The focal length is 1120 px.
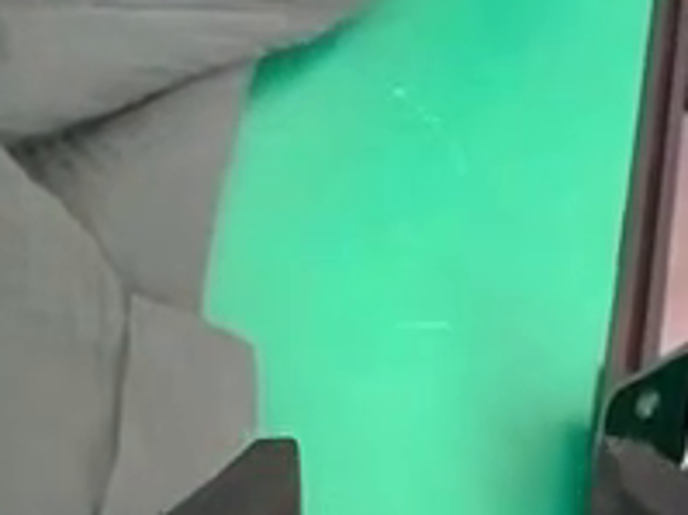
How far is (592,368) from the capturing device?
0.374m

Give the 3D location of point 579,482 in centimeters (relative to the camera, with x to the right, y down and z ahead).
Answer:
(7.3, 7.0, 34.9)

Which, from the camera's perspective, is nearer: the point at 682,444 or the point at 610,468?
the point at 610,468

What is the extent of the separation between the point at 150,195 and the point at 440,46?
0.460 ft

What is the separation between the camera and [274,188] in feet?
1.179

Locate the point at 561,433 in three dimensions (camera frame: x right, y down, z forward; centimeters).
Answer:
(6.9, 5.6, 35.6)

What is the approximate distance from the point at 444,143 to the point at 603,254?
69 millimetres

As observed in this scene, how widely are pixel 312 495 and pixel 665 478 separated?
8.92 inches

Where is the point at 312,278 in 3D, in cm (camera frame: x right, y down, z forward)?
(-1.0, 0.7, 34.8)

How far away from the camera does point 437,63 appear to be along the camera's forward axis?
417mm

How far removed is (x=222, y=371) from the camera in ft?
1.033

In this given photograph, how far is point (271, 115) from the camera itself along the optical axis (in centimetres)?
37.4

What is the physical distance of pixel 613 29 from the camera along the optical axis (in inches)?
18.50

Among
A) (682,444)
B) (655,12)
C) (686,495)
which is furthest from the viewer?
(655,12)

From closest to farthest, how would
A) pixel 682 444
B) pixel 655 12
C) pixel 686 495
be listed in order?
1. pixel 686 495
2. pixel 682 444
3. pixel 655 12

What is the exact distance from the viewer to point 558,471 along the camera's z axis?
0.348 m

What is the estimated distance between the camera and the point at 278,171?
0.363 meters

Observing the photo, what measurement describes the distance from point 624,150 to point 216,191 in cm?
17.3

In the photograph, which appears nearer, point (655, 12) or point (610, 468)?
point (610, 468)

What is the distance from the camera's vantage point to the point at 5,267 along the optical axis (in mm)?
284

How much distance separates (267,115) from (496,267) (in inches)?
3.61

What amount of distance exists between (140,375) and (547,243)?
15.9 centimetres
